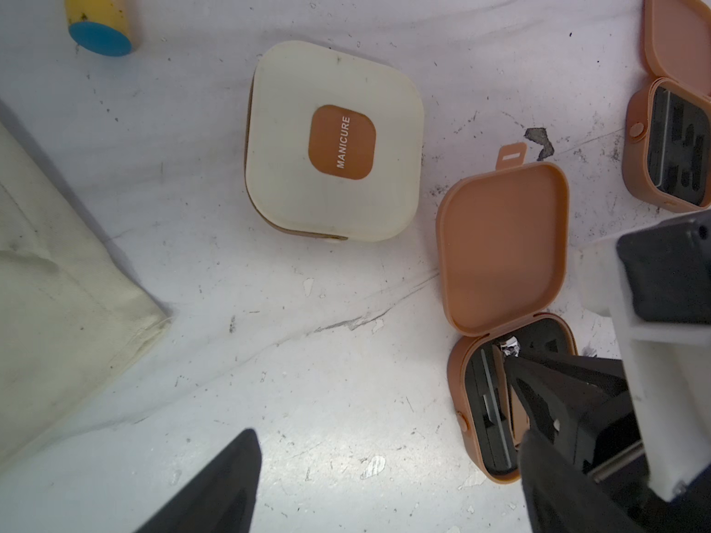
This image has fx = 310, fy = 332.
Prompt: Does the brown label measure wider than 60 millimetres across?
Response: No.

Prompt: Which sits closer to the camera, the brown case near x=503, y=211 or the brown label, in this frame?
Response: brown label

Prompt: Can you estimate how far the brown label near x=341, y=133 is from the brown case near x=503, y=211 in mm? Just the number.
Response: 121

